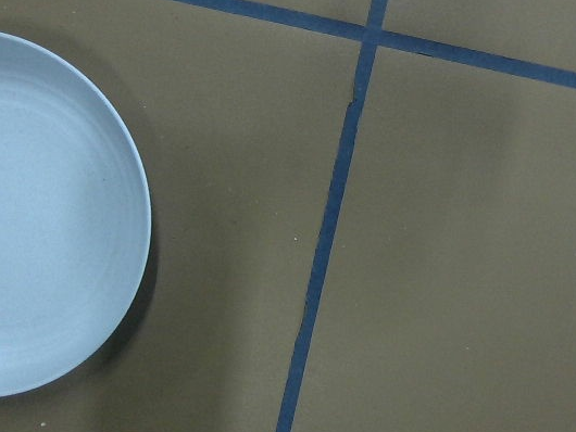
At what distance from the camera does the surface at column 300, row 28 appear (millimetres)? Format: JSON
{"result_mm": 327}
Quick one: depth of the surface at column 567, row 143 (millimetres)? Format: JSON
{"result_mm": 322}
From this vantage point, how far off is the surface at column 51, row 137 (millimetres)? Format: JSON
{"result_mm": 332}
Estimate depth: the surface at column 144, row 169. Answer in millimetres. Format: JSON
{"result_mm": 337}
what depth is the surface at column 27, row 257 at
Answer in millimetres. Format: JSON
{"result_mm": 338}
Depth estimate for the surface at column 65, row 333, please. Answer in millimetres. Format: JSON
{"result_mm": 333}
